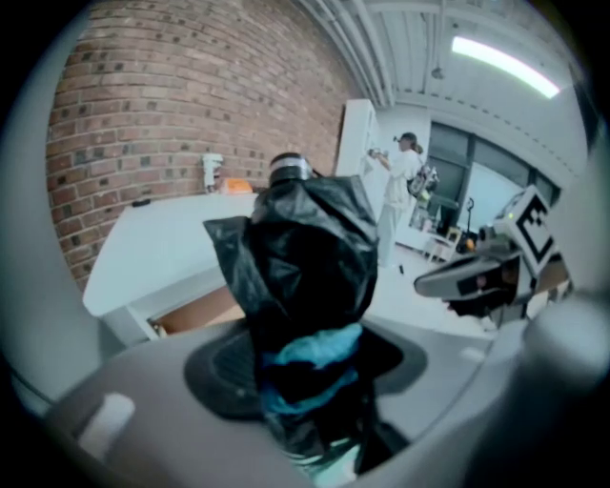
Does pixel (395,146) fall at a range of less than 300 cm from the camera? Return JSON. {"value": true}
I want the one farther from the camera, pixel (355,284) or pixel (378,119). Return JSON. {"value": "pixel (378,119)"}
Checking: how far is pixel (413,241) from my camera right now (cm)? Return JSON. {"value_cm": 227}
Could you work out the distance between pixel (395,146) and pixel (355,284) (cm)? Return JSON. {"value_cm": 289}
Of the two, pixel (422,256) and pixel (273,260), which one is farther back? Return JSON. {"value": "pixel (422,256)"}
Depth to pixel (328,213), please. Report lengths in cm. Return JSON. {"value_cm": 8}
